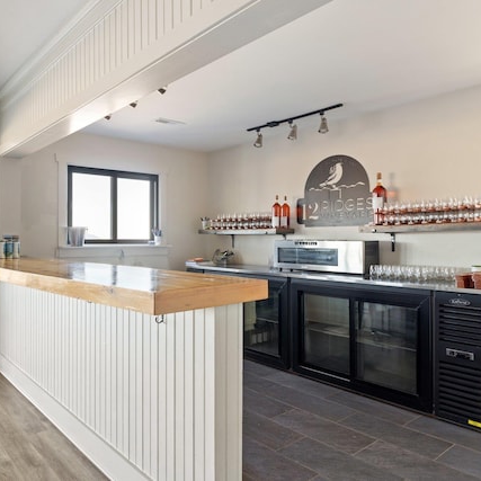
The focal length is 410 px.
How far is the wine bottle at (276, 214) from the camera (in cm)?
454.7
